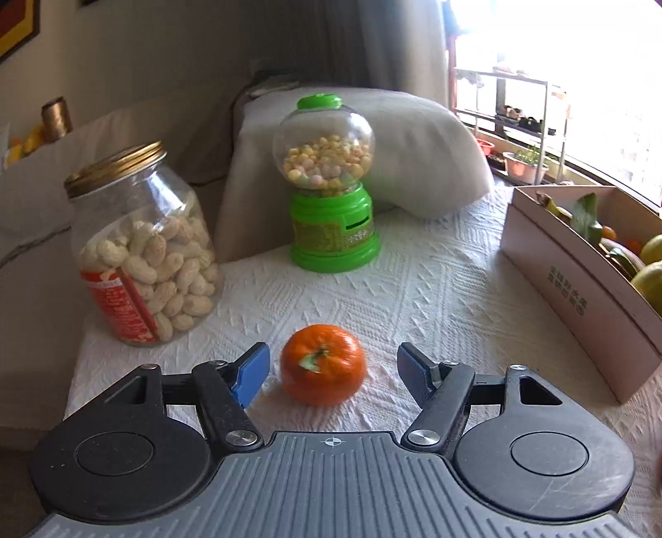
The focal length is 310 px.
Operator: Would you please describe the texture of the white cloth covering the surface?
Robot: Raised, quilted-looking woven pattern
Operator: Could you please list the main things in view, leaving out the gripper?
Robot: Jar of peanuts, green candy dispenser, orange citrus fruit, pink box of fruit, pillow, white cloth, plant shelf
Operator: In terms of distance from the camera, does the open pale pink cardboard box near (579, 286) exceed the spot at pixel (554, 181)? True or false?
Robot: False
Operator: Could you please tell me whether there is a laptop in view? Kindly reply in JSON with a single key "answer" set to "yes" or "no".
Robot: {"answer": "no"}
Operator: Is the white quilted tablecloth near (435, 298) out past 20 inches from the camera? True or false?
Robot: False
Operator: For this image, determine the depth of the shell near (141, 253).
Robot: Approximately 7.3 inches
